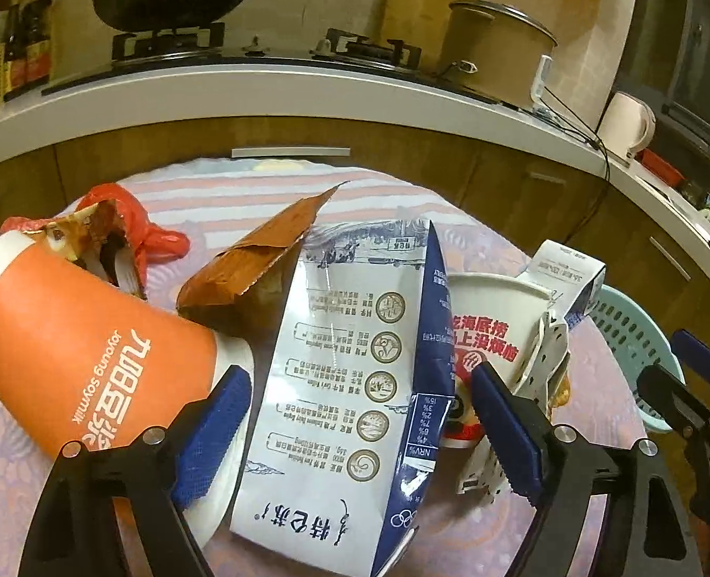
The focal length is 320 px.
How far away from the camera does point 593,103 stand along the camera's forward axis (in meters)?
0.863

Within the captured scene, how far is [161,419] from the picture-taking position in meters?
0.083

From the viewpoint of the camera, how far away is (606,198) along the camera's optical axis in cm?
59.4

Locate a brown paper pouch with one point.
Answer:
[251,273]

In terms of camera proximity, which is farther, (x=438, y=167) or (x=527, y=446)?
(x=438, y=167)

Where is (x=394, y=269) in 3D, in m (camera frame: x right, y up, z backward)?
(0.014, 0.007, -0.112)

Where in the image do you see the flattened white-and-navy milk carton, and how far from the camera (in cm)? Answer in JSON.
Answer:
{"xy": [347, 398], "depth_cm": 9.9}

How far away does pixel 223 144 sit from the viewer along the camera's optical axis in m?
0.310

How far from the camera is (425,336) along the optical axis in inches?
3.97

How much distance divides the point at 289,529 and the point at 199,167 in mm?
325

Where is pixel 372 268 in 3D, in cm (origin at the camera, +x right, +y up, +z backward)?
(0.6, 0.7, -11.5)

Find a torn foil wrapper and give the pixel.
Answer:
(93, 237)

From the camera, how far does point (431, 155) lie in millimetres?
422

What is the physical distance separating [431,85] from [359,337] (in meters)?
0.465

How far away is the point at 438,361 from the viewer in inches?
3.82

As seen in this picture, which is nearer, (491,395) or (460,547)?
(491,395)

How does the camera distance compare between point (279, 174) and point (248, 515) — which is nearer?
point (248, 515)

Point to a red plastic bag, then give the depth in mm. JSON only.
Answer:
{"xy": [146, 232], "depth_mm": 181}

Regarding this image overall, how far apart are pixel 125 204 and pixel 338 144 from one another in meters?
0.269

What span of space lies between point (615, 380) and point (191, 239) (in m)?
0.373

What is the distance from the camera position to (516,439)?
0.072m
